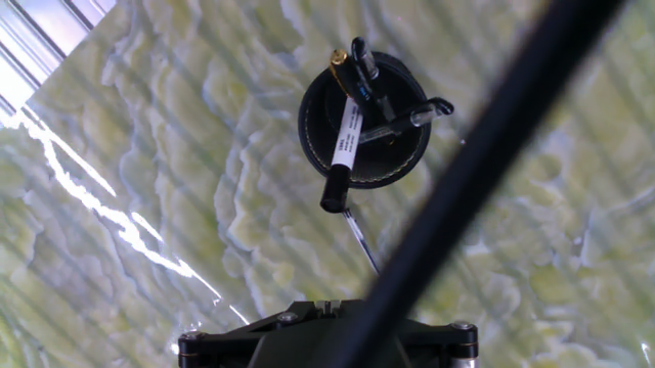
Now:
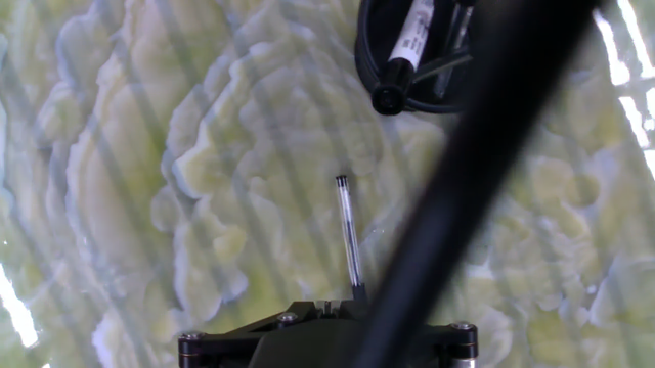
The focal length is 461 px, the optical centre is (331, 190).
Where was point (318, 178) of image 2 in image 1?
[330, 214]
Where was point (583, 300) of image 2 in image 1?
[572, 250]
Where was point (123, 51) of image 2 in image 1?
[164, 167]
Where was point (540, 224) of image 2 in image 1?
[517, 202]
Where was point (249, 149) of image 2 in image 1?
[273, 208]
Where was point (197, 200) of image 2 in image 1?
[251, 252]
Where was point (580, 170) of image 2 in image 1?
[540, 152]
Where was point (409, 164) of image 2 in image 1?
[395, 185]
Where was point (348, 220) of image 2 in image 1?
[361, 238]
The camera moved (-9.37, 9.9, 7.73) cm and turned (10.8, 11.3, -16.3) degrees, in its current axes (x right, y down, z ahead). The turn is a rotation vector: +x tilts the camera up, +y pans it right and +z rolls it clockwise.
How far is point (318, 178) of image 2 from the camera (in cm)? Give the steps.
In image 1: (330, 214)
Lens distortion: small
With the camera's turn undone = (330, 214) rotated by (-10.8, -11.3, 16.3) degrees = (218, 289)
Disparity in y = 289 - 178 = 111 px
Pixels from centre = 289 - 190 = 99 px
Depth = (focal length × move down - pixels from centre × move ahead) / disparity = (461 × 9.9 - 99 × 7.73) / 111 = (4563.9 - 765.27) / 111 = 3798.63 / 111 = 34.2 cm
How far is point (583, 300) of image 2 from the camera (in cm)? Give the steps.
In image 1: (572, 250)
Lens distortion: small
With the camera's turn undone = (572, 250) rotated by (-10.8, -11.3, 16.3) degrees = (439, 385)
Disparity in x = 439 - 583 = -144 px
Pixels from centre = 439 - 331 = 108 px
Depth = (focal length × move right - pixels from centre × move ahead) / disparity = (461 × (-9.37) - 108 × 7.73) / (-144) = (-4319.57 - 834.84) / (-144) = -5154.41 / (-144) = 35.8 cm
